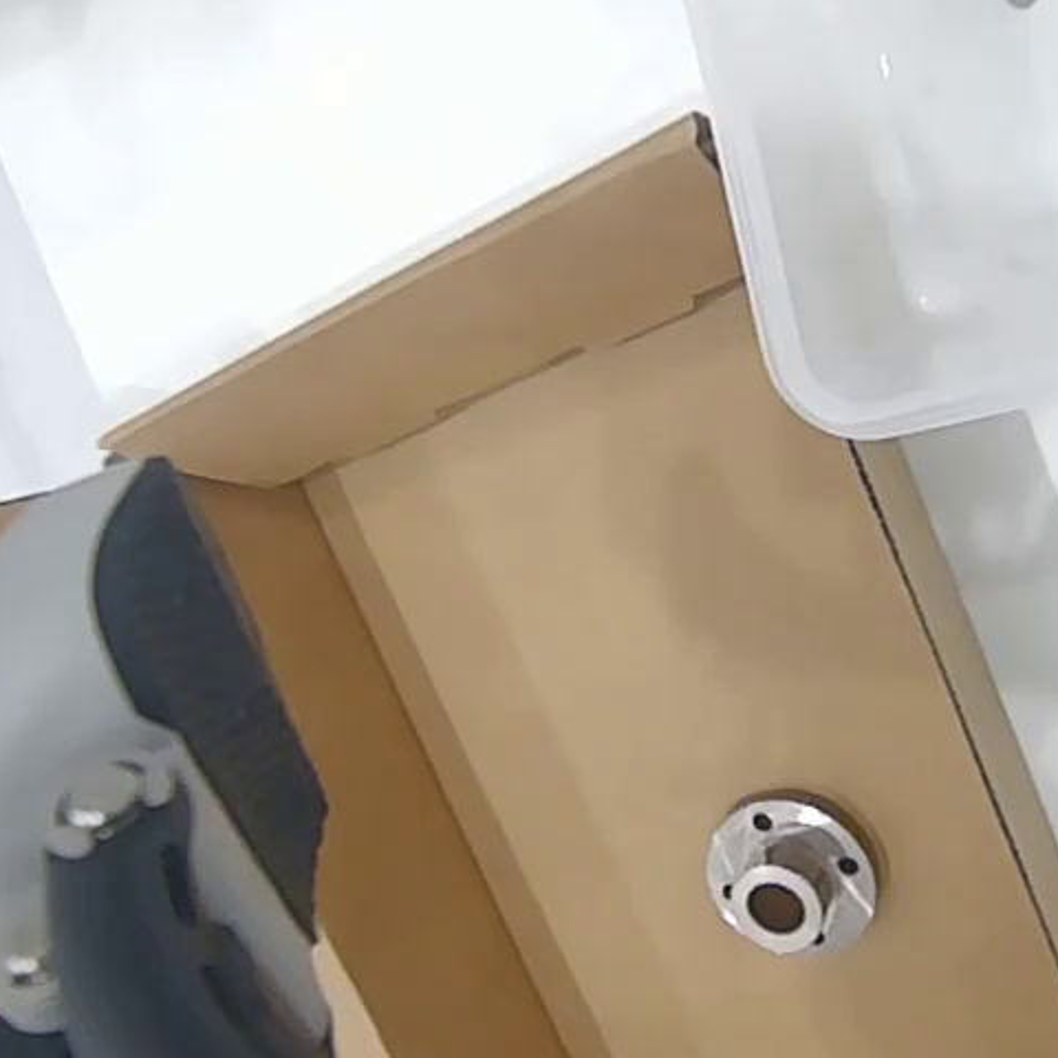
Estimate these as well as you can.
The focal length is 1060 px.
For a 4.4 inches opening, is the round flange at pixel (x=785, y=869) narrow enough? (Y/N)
Y
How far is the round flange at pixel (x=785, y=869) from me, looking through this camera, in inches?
12.3
